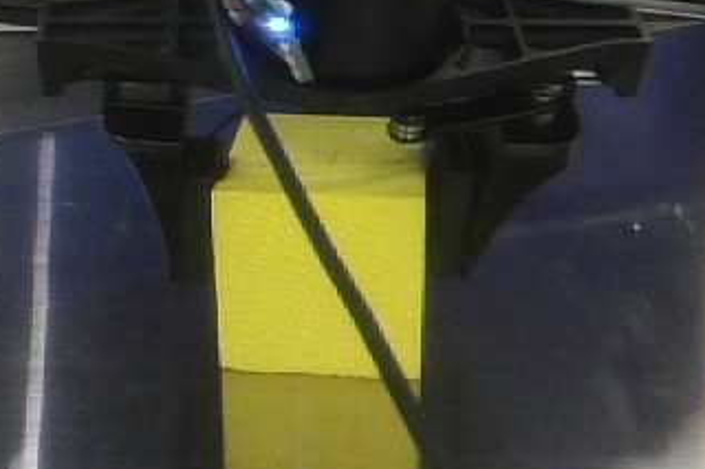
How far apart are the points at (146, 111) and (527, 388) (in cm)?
13.6
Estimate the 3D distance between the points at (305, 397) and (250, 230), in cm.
5.6
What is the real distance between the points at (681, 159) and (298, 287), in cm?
53.6
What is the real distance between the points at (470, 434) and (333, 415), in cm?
5.4
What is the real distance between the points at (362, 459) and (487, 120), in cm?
11.5
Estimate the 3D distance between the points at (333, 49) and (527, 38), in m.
0.06
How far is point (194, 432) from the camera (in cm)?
35.2
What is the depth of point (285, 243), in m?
0.31
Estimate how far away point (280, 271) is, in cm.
31.1
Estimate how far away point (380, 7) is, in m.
0.26
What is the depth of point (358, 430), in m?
0.33
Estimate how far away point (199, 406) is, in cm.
35.5
